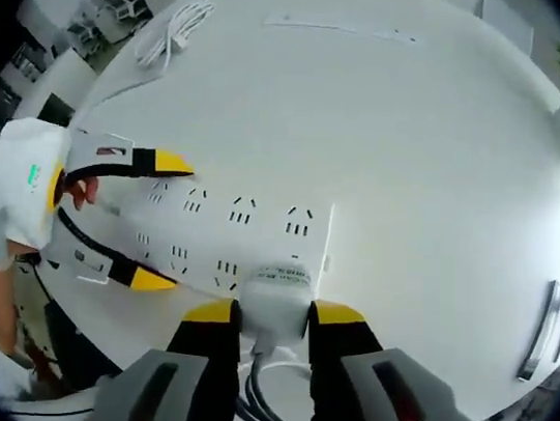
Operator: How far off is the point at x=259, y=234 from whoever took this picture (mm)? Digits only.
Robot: 154
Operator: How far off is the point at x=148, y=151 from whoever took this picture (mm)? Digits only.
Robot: 163
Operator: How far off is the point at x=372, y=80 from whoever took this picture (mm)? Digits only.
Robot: 217
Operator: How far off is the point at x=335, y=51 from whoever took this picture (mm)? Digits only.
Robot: 236
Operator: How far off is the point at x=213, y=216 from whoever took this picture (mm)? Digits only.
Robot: 165
